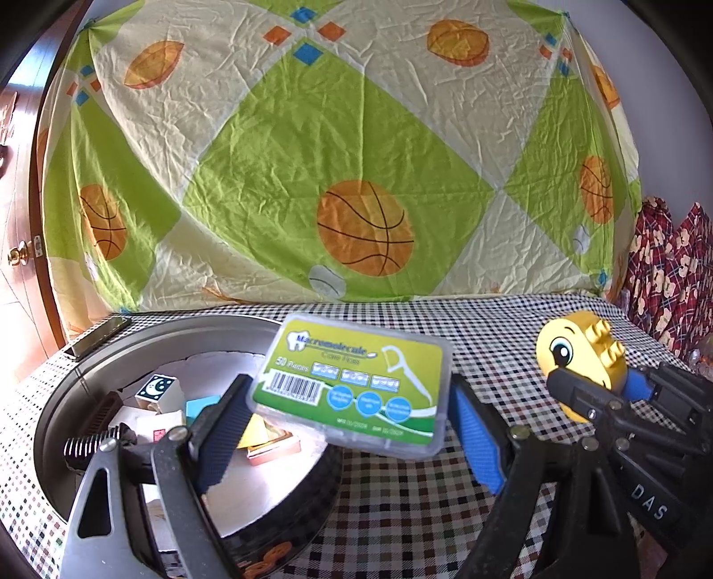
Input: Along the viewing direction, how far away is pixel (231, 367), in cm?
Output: 28 centimetres
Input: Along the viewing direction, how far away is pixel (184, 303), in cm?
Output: 45 centimetres
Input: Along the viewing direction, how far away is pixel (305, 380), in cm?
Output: 10 centimetres
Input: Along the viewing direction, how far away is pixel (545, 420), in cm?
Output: 19 centimetres
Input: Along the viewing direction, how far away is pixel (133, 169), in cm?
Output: 34 centimetres
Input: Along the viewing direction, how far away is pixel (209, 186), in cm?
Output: 37 centimetres
